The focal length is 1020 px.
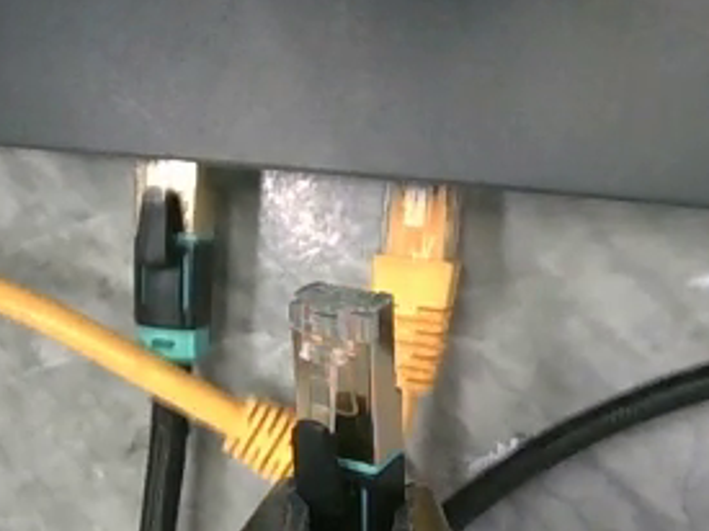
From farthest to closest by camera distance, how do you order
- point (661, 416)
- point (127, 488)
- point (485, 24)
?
point (127, 488)
point (661, 416)
point (485, 24)

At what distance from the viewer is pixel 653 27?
0.14 metres

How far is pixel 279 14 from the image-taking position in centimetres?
15.7

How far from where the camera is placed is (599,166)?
0.15m

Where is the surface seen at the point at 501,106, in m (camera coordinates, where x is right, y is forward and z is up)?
(0.021, 0.150, 0.023)

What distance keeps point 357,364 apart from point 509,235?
59 millimetres

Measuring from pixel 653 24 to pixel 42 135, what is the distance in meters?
0.10

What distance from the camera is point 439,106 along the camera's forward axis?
0.499 feet

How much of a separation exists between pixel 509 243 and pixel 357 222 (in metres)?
0.03

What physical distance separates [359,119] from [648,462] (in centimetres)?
7.7

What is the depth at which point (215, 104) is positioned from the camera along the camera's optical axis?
161 mm

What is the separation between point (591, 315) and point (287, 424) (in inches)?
2.18

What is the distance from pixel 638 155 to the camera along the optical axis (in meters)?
0.14

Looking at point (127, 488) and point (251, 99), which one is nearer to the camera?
point (251, 99)

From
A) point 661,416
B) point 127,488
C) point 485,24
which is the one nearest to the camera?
point 485,24

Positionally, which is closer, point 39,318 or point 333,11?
point 333,11

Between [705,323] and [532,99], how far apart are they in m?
0.05

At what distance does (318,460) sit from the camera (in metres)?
0.13

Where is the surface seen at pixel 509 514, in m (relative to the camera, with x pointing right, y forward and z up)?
(0.028, 0.179, -0.045)

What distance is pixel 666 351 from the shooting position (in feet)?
0.56

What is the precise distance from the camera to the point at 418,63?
0.15 meters

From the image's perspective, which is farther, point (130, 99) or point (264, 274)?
point (264, 274)

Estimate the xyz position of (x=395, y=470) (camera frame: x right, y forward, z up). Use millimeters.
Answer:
(5, 131, -27)
